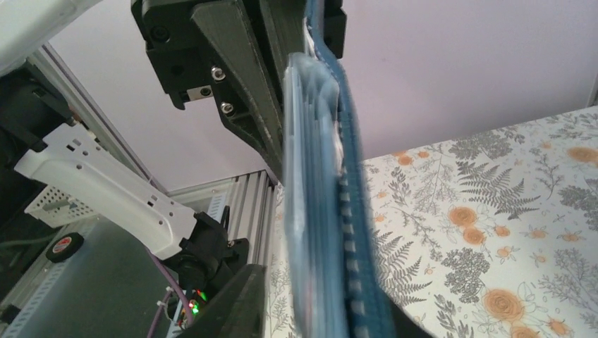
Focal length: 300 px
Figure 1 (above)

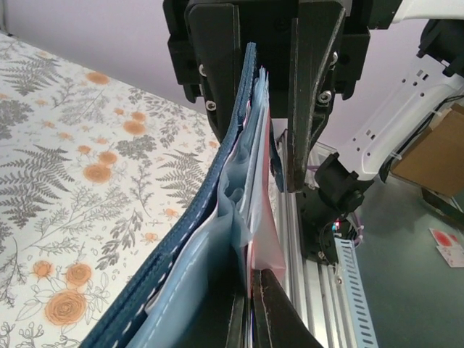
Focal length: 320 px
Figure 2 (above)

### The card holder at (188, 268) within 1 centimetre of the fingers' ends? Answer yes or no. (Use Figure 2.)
no

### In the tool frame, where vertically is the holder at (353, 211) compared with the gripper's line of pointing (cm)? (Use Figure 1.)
up by 3.4

